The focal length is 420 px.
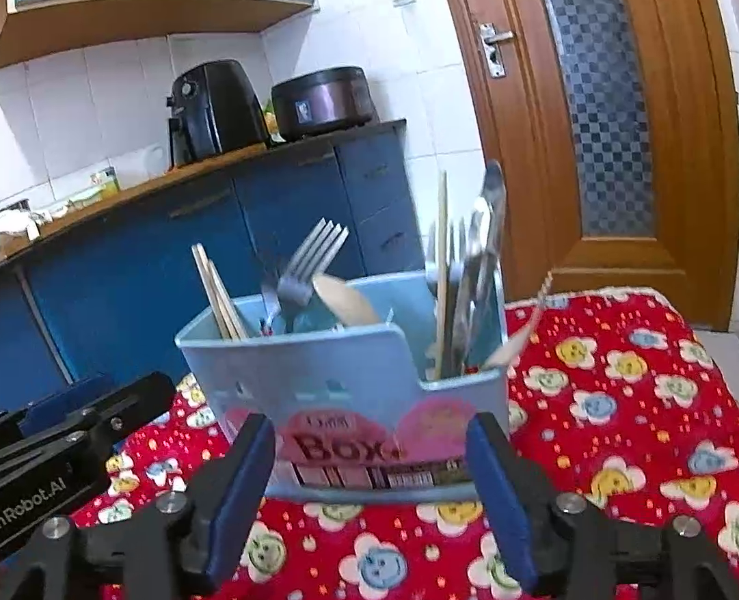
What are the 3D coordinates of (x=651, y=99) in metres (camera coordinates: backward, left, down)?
(-0.934, -0.833, -0.605)

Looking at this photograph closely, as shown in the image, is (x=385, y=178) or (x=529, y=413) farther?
(x=385, y=178)

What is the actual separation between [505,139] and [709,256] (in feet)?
2.56

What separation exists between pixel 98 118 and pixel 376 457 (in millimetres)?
1244

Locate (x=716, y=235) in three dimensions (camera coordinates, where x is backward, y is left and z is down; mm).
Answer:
(-979, -1097, -218)

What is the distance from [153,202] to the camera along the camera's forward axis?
2.143ft

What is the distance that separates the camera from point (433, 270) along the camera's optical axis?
0.24 metres

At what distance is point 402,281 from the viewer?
0.25 metres

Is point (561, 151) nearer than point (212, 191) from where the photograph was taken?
No

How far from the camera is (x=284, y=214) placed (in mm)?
947

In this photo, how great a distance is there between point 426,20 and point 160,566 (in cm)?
148.8

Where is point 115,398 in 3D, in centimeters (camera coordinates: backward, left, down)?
(-13.7, 9.8, 3.7)

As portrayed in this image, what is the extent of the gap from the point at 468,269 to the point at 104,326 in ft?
1.98

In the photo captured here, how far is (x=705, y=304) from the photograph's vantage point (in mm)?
1081

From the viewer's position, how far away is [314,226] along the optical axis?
1.03 metres

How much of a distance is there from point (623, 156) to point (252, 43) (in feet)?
4.69

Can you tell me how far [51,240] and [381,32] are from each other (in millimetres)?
1243

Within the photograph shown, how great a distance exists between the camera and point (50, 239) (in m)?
0.48

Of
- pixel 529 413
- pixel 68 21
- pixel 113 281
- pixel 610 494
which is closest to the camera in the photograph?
pixel 610 494

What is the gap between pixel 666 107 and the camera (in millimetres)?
916

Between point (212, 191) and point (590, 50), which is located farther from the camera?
point (590, 50)

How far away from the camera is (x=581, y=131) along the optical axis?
1.09m

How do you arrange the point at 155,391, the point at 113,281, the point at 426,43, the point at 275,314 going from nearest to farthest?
1. the point at 155,391
2. the point at 275,314
3. the point at 113,281
4. the point at 426,43
